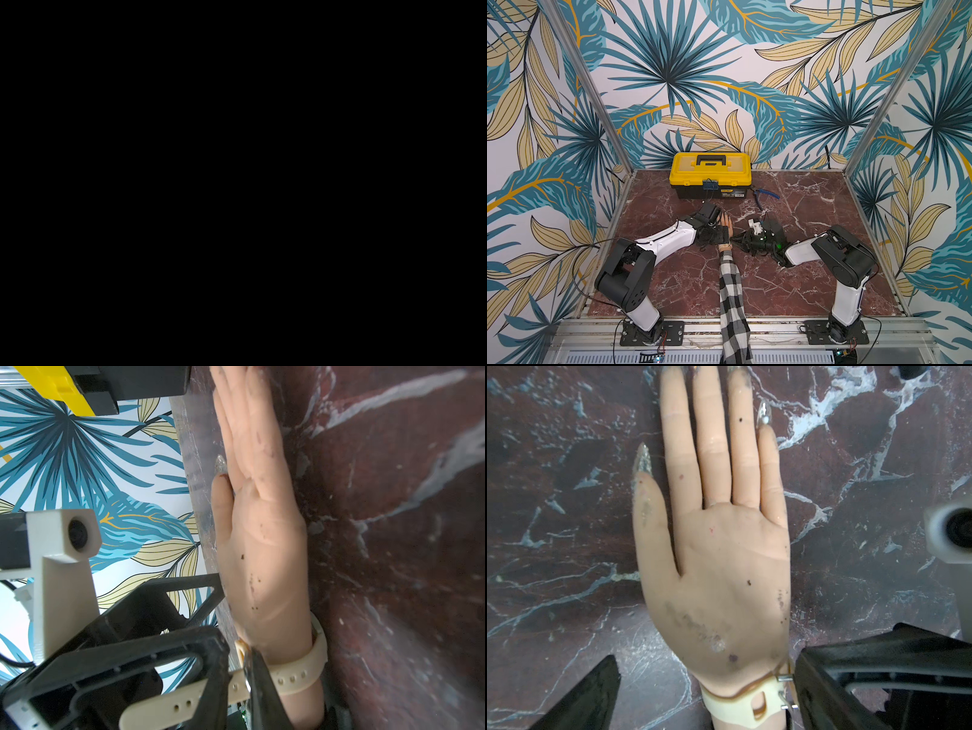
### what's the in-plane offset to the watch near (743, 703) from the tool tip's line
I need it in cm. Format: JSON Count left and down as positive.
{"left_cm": -2.1, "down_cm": 3.5}

